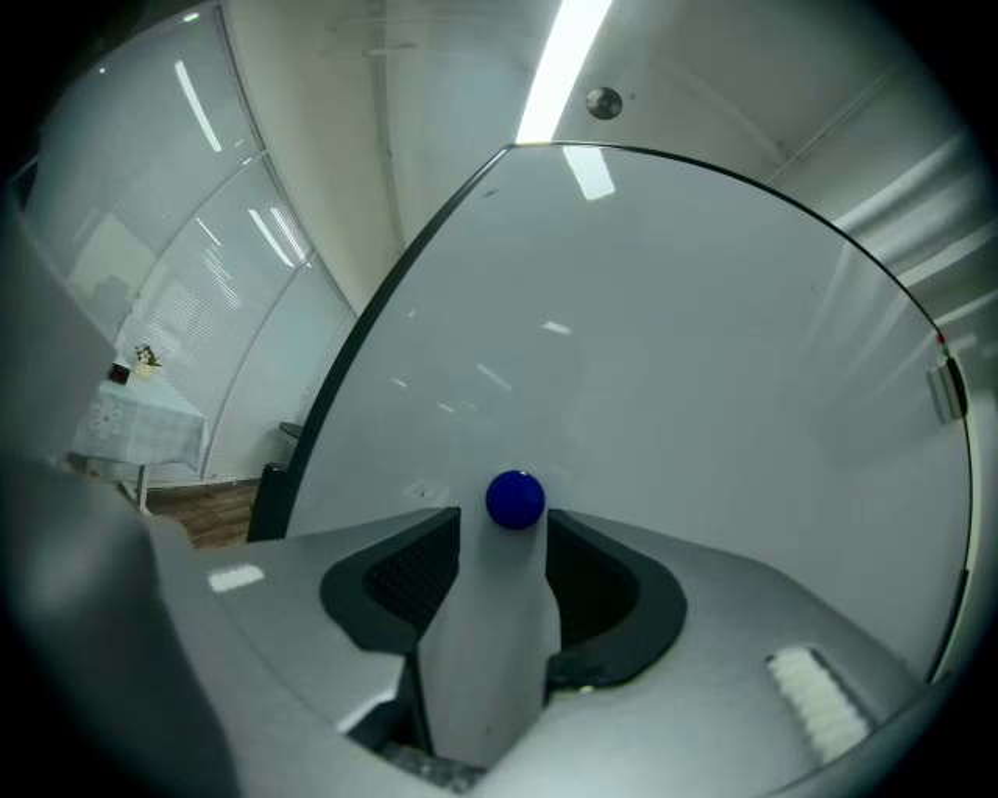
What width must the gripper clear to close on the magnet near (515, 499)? About 3.0 cm.
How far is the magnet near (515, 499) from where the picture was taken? 11.1 cm, roughly.
